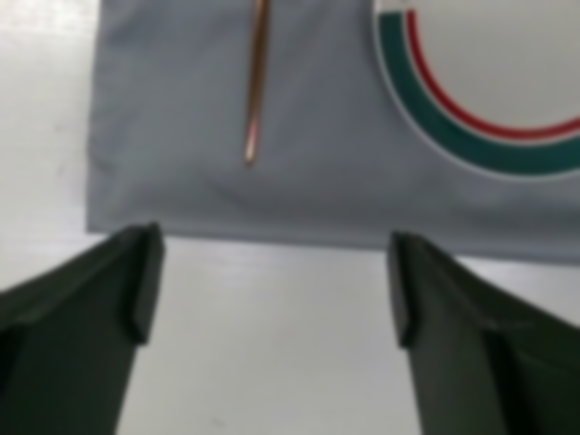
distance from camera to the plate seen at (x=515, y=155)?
It's roughly 34.6 centimetres from the lens.
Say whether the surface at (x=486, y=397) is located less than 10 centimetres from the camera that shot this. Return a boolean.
True
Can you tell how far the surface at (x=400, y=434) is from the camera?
Depth: 44.4 centimetres.
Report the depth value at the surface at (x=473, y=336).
The depth is 8.7 centimetres.
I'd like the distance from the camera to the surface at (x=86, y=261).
The surface at (x=86, y=261) sits about 11.8 centimetres away.
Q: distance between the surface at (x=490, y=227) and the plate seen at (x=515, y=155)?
Straight line: 5.1 centimetres.
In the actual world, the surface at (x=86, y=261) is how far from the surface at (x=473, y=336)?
7.6 centimetres
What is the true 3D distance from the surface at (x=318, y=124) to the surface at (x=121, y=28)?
Close to 12.4 centimetres.
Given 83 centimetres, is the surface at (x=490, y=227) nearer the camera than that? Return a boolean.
True
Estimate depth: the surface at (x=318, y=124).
34.2 centimetres.
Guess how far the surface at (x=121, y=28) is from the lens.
The camera is 31.6 centimetres from the surface at (x=121, y=28).
